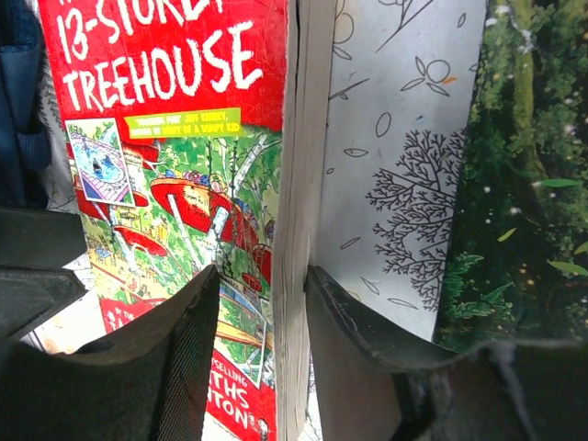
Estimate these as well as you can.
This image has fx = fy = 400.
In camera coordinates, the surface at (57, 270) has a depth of 15.6 cm.
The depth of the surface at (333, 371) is 8.7 cm.
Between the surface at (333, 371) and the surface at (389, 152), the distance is 6.6 cm.
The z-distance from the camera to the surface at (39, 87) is 20.3 cm.
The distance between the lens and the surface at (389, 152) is 12.1 cm.
